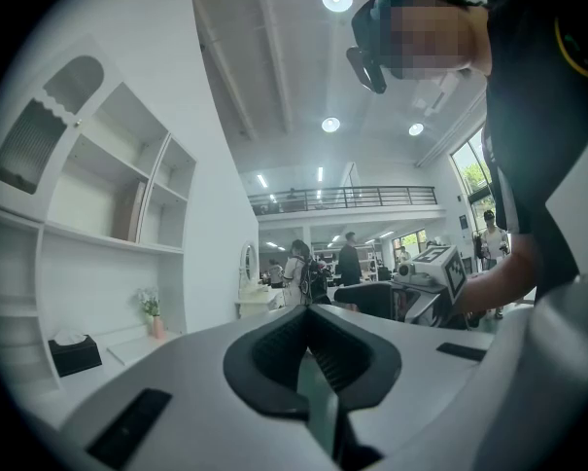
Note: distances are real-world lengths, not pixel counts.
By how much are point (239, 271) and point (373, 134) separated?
5075mm

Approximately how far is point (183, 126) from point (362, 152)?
4.886 metres

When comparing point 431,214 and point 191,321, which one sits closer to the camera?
point 191,321

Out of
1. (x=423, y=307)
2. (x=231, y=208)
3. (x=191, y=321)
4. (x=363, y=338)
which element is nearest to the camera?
(x=363, y=338)

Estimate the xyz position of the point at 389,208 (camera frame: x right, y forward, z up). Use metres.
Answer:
(2.738, 3.702, 0.780)

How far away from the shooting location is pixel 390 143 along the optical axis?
375.7 cm

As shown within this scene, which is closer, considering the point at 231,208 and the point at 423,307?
the point at 423,307

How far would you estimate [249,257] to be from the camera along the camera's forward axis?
6.718 ft

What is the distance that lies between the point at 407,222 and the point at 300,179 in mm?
3887

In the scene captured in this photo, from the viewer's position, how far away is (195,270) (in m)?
0.917

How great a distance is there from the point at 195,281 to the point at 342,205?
4.106 metres

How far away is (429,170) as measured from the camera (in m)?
3.654

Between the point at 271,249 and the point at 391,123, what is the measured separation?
5.476 metres

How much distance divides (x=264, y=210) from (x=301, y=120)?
9.747 ft

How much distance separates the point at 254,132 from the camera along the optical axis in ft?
13.201

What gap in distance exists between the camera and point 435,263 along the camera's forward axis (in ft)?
0.500

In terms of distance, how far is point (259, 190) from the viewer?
5332mm

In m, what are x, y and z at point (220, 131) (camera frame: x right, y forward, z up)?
(-0.858, 1.384, 1.183)

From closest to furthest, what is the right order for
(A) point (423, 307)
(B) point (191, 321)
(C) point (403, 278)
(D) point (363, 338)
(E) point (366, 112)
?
1. (D) point (363, 338)
2. (A) point (423, 307)
3. (C) point (403, 278)
4. (B) point (191, 321)
5. (E) point (366, 112)

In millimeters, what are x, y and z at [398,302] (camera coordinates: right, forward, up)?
(161, 183, -104)

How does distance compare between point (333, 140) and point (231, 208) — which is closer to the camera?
point (231, 208)

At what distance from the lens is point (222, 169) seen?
56.19 inches

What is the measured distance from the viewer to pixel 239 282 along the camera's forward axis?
1668mm
